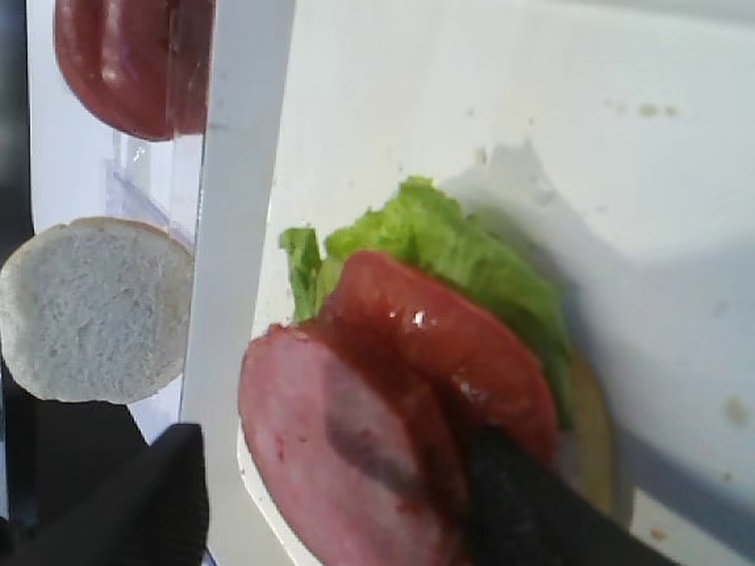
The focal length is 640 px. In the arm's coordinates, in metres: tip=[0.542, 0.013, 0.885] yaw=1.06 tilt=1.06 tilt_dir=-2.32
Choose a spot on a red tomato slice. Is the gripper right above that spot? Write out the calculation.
Red tomato slice: pixel (475, 362)
Going straight down, the gripper lands at: (375, 463)
Gap right in the picture ≈ 0.010 m
Gap up in the picture ≈ 0.021 m
Picture right, in the arm's axes = (cos(yaw), sin(yaw)) = (cos(1.06), sin(1.06)) = (0.489, 0.872)
Picture up, in the arm's axes = (-sin(yaw), cos(yaw)) = (-0.872, 0.489)
Move = gap right · picture right + gap up · picture up = 0.010 · (0.489, 0.872) + 0.021 · (-0.872, 0.489) = (-0.013, 0.019) m
Goal = tip + move = (0.542, 0.013) + (-0.013, 0.019) = (0.529, 0.032) m
Length of the move = √((-0.013)² + 0.019²) = 0.023 m
Lined up (within 0.02 m)? 0.023 ≥ 0.02, so no
